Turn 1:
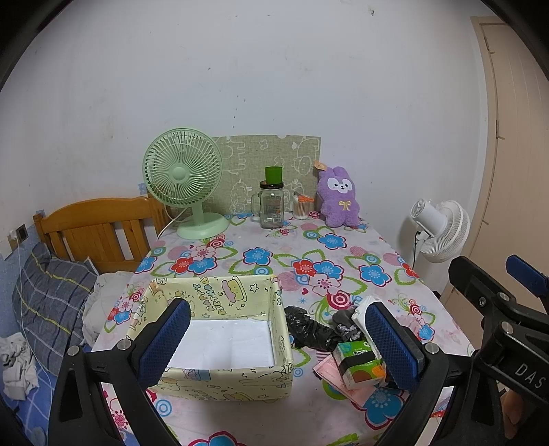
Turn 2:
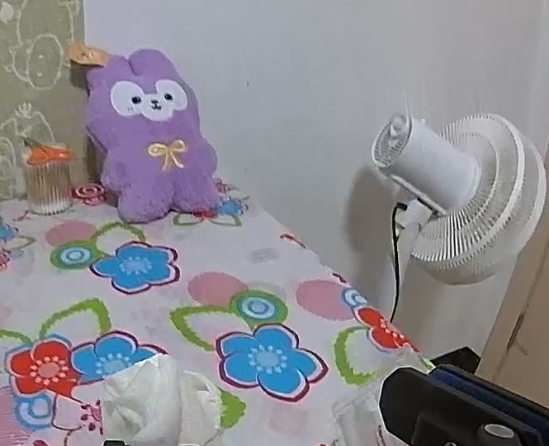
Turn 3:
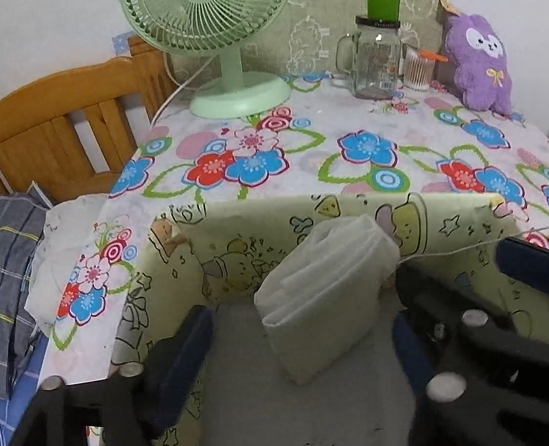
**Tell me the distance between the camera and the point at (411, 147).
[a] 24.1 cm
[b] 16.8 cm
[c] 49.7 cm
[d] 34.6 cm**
d

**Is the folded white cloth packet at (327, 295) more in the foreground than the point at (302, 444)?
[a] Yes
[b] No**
a

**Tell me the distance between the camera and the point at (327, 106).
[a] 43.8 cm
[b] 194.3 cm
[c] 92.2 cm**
a

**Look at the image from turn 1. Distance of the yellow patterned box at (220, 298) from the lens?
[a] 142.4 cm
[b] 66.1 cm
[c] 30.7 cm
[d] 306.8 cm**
c

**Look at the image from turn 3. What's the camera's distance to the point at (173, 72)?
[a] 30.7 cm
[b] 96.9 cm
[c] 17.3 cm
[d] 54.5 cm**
d

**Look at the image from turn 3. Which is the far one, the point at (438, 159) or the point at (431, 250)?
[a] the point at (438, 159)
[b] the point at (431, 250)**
a

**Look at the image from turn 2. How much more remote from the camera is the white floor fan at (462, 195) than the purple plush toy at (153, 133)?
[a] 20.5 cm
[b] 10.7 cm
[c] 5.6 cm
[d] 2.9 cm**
a

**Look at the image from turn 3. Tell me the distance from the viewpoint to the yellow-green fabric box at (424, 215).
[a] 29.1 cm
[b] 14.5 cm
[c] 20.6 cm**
b

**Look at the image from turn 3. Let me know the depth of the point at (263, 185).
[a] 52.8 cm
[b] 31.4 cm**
b

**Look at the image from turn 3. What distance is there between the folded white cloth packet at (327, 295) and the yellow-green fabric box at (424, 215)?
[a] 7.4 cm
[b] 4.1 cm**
a

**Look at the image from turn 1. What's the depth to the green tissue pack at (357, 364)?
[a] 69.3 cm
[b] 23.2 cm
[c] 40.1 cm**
b

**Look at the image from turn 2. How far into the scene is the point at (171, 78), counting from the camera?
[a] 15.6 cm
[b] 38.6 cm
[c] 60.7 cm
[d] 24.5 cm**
c

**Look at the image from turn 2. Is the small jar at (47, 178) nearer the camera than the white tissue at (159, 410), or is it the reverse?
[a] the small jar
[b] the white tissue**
b

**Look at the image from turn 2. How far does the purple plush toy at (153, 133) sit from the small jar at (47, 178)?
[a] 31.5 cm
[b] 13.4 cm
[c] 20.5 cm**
b

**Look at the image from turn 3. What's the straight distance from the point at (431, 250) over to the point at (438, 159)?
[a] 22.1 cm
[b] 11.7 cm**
a

